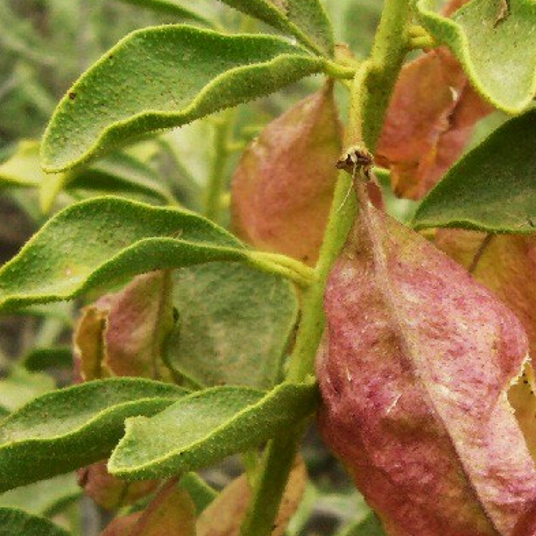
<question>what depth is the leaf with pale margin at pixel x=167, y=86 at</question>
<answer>7.4 inches</answer>
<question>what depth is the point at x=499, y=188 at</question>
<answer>7.8 inches</answer>
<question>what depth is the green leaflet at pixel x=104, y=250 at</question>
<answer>7.7 inches</answer>
